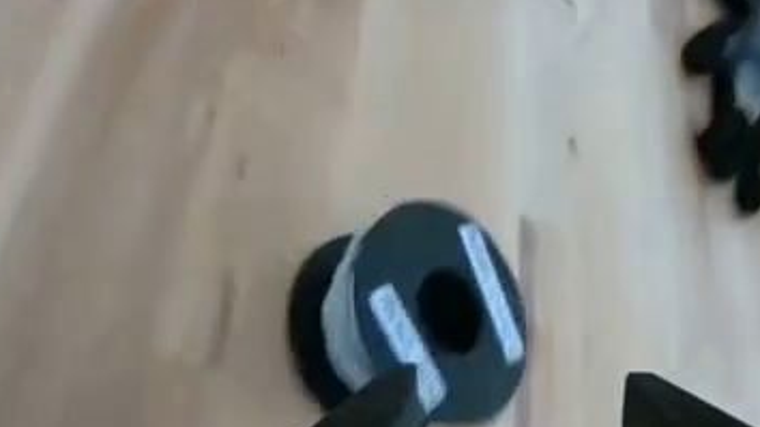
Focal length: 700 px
### Along the tool's pointing axis, how far past the tip is the black plastic spool near (411, 256)?
9.2 centimetres

### Should the hand be moved left or right to match up with the black plastic spool near (411, 256)?
Left

